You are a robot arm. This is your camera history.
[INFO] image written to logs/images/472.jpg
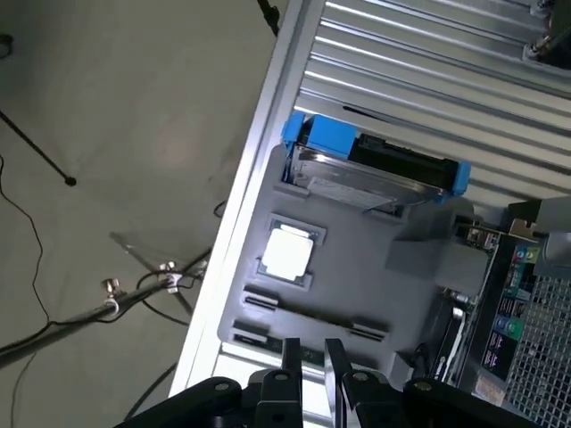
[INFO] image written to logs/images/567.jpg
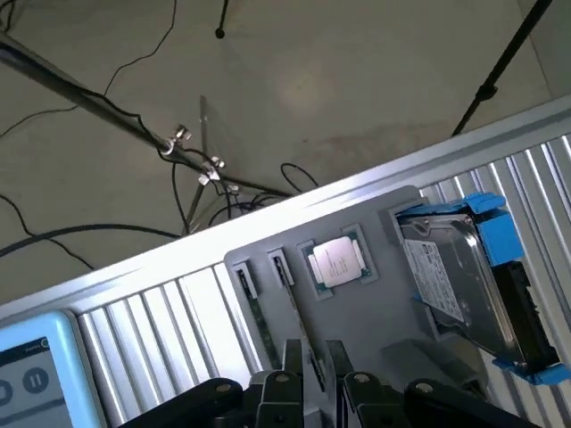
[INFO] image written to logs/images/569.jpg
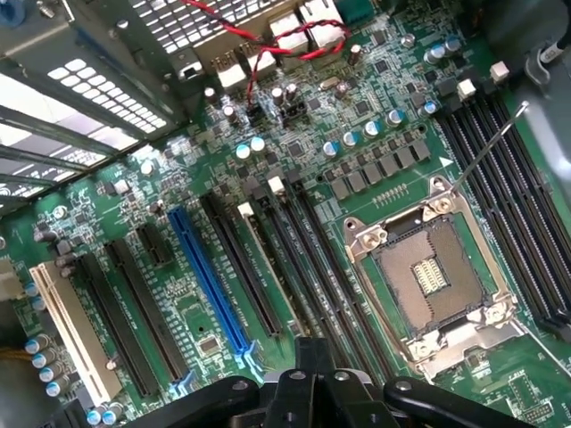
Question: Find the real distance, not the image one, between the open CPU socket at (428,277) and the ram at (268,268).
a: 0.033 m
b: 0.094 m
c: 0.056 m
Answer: b

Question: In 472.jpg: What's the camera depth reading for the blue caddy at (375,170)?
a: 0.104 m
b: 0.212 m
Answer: b

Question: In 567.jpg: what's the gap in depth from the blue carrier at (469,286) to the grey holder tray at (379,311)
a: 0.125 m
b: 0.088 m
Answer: a

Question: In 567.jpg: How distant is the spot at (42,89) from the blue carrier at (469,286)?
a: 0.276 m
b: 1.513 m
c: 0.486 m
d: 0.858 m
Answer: b

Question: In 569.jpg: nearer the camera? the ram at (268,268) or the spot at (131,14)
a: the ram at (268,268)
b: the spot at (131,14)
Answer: b

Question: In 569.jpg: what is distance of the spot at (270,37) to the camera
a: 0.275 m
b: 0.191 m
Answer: b

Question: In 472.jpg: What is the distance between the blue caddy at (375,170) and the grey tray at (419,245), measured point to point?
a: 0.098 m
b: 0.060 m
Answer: a

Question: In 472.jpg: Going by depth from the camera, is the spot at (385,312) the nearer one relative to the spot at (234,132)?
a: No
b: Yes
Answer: b

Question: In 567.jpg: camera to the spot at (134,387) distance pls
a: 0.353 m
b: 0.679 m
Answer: a

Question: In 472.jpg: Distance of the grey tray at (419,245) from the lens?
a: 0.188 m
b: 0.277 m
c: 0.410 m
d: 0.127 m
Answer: b

